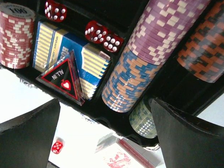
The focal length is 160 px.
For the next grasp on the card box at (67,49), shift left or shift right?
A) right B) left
B

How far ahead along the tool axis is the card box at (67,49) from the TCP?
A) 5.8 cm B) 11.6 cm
A

